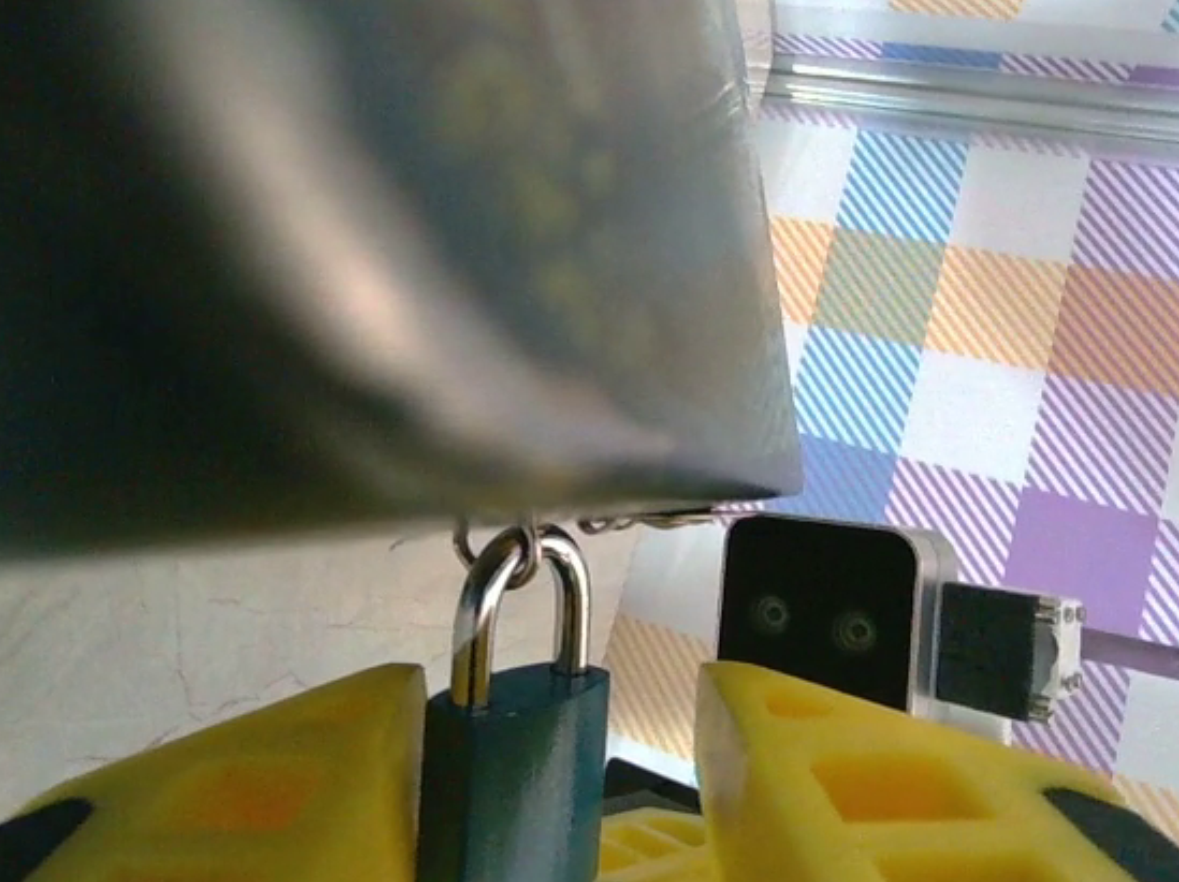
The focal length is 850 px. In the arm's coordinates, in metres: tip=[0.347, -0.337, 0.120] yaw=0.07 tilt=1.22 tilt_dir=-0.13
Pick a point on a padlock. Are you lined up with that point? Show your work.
Padlock: at (512, 786)
Going straight down, the gripper lands at: (561, 705)
Error right in the image ~ -0.011 m
Error up in the image ~ 0.003 m
Image right, in the arm's axes = (cos(yaw), sin(yaw)) = (cos(0.07), sin(0.07)) = (0.998, 0.070)
Image up, in the arm's axes = (-sin(yaw), cos(yaw)) = (-0.070, 0.998)
Move = error right * image right + error up * image up = -0.011 * (0.998, 0.070) + 0.003 * (-0.070, 0.998) = (-0.011, 0.002) m
New position = tip + move = (0.347, -0.337) + (-0.011, 0.002) = (0.336, -0.335) m
Length of the move = sqrt((-0.011)**2 + 0.002**2) = 0.011 m
Lined up (within 0.02 m)? 0.011 < 0.02, so yes
